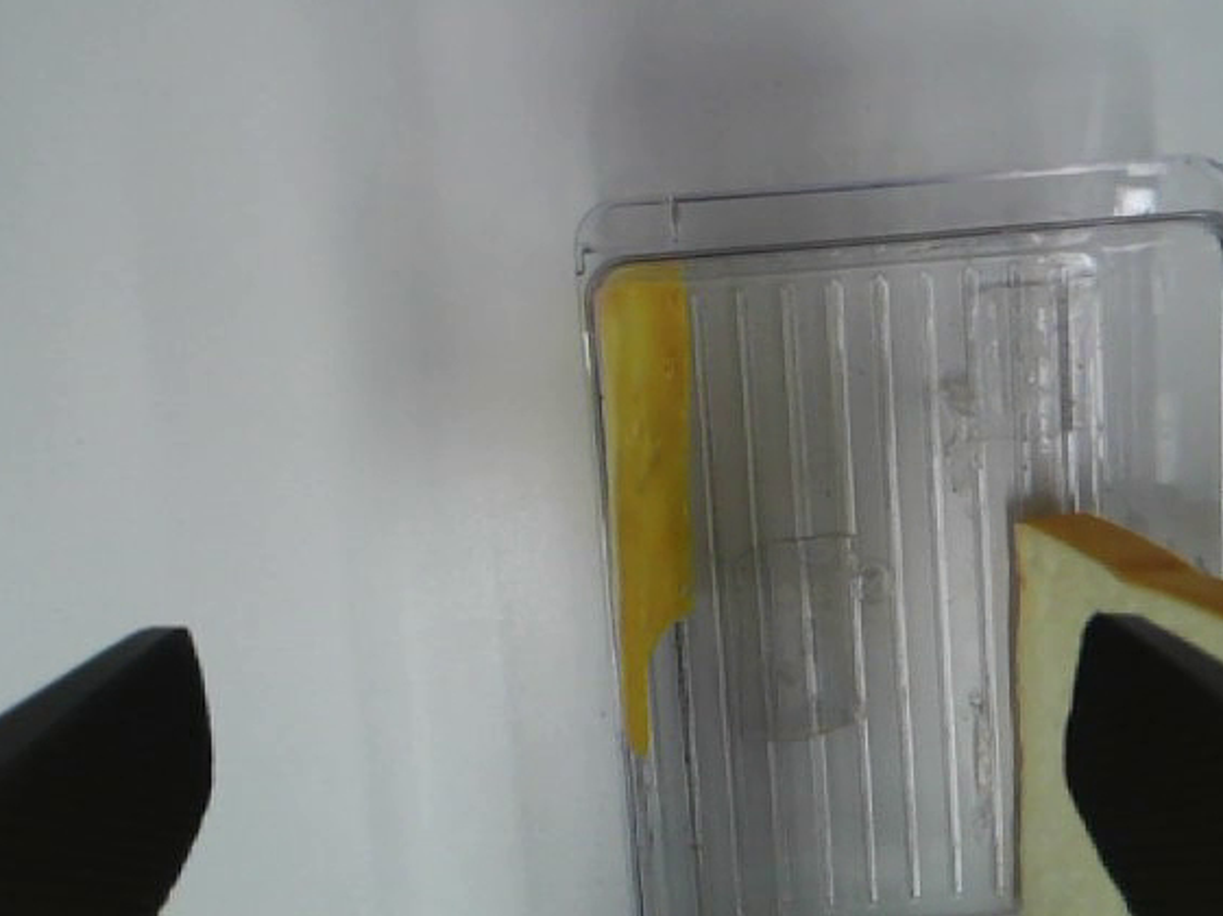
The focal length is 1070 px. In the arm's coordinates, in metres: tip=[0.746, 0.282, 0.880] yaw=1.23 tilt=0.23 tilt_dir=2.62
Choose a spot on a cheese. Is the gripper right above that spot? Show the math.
Cheese: at (648, 487)
Where the gripper would land: (603, 456)
Error right in the picture ≈ 0.009 m
Error up in the picture ≈ -0.002 m
Picture right, in the arm's axes = (cos(yaw), sin(yaw)) = (cos(1.23), sin(1.23)) = (0.334, 0.942)
Picture up, in the arm's axes = (-sin(yaw), cos(yaw)) = (-0.942, 0.334)
Move = error right × picture right + error up × picture up = 0.009 × (0.334, 0.942) + (-0.002) × (-0.942, 0.334) = (0.005, 0.008) m
New position = tip + move = (0.746, 0.282) + (0.005, 0.008) = (0.751, 0.290) m
Length of the move = √(0.005² + 0.008²) = 0.009 m
Lined up (within 0.02 m)? 0.009 < 0.02, so yes
